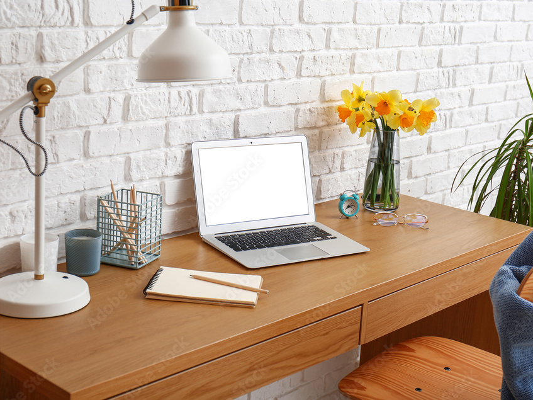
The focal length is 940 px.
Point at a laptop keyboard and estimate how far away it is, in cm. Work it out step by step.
Pixel: (274, 237)
Edges: (216, 239), (333, 236)
Size in the image = sqrt((333 - 216)^2 + (239 - 236)^2) = 117 px
True size ≈ 24.7 cm
Distance = focal length * true size / size in the image = 940 * 24.7 / 117 = 198.4 cm
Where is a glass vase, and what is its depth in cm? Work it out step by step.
Pixel: (382, 172)
Edges: (379, 211), (386, 130)
Size in the image = sqrt((386 - 379)^2 + (211 - 130)^2) = 81 px
True size ≈ 19.0 cm
Distance = focal length * true size / size in the image = 940 * 19.0 / 81 = 220.5 cm
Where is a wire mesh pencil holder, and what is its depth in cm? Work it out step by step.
Pixel: (129, 228)
Edges: (129, 190), (130, 268)
Size in the image = sqrt((130 - 129)^2 + (268 - 190)^2) = 78 px
True size ≈ 15.0 cm
Distance = focal length * true size / size in the image = 940 * 15.0 / 78 = 180.8 cm
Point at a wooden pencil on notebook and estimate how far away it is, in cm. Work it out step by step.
Pixel: (230, 284)
Edges: (190, 275), (268, 292)
Size in the image = sqrt((268 - 190)^2 + (292 - 275)^2) = 80 px
True size ≈ 14.6 cm
Distance = focal length * true size / size in the image = 940 * 14.6 / 80 = 171.6 cm
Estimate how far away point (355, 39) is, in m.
2.276
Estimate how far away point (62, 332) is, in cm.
155.1
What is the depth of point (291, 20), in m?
2.117
